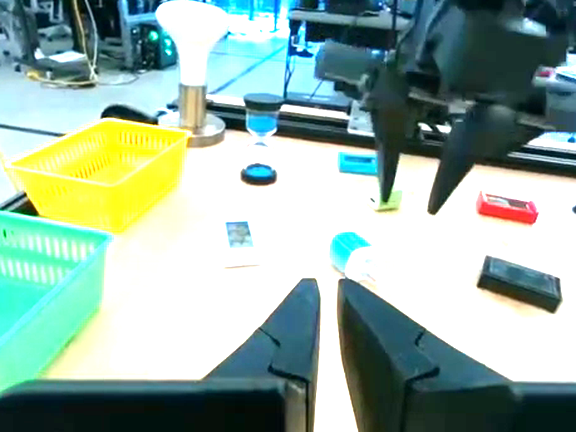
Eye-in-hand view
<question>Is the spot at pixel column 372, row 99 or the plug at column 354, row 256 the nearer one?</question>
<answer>the spot at pixel column 372, row 99</answer>
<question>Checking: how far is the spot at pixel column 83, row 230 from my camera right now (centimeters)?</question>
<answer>approx. 27.7 centimetres</answer>
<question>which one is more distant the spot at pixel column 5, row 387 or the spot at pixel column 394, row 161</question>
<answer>the spot at pixel column 394, row 161</answer>
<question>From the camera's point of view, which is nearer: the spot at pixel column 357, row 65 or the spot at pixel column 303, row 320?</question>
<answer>the spot at pixel column 303, row 320</answer>
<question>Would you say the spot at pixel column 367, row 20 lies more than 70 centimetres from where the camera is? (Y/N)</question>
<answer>Y</answer>
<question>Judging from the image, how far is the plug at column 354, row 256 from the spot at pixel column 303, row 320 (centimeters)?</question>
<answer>approx. 25.7 centimetres</answer>
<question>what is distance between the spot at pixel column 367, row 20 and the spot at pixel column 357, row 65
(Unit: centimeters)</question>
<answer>approx. 77.8 centimetres</answer>
